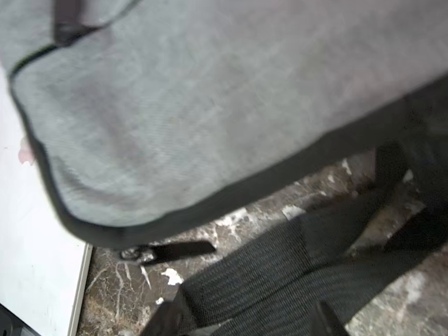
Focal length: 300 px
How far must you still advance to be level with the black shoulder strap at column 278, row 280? About 7.2 cm.
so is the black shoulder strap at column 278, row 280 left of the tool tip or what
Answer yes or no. no
